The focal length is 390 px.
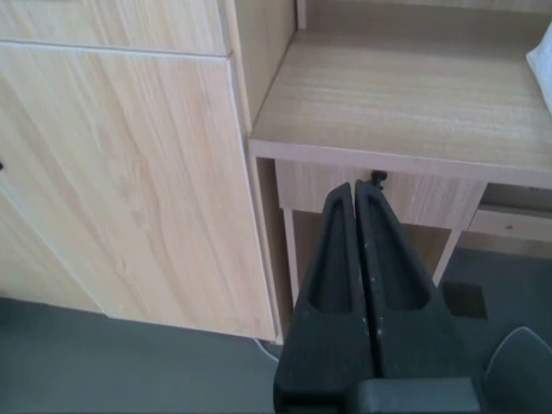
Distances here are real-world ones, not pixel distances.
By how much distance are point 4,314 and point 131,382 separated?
41.5 cm

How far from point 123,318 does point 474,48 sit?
3.198 feet

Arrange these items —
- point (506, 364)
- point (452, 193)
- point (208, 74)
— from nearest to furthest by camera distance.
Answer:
point (208, 74) → point (452, 193) → point (506, 364)

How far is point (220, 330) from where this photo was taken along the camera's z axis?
3.188ft

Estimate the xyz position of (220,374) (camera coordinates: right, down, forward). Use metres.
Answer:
(-0.133, 0.416, 0.975)

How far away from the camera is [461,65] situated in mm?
616

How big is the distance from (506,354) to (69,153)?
1082mm

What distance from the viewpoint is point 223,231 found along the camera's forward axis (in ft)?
2.214

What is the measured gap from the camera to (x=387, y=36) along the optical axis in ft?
2.242

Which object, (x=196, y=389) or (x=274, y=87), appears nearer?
(x=274, y=87)

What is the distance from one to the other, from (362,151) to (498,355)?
80.7 cm

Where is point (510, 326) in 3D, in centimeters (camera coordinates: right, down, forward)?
(64.5, 32.9, 100.6)

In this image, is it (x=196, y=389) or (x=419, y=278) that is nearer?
(x=419, y=278)

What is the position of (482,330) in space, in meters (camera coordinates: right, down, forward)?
(0.565, 0.337, 1.006)

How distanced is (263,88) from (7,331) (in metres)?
0.973

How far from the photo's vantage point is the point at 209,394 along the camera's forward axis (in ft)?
3.108

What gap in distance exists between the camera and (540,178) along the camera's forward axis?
0.467m

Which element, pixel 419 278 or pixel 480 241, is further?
pixel 480 241

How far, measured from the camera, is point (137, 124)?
21.13 inches

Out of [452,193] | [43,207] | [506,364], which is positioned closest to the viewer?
[452,193]

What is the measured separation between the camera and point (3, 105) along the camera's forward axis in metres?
0.557

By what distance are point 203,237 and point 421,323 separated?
2.118ft

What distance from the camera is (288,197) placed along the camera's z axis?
1.991 feet
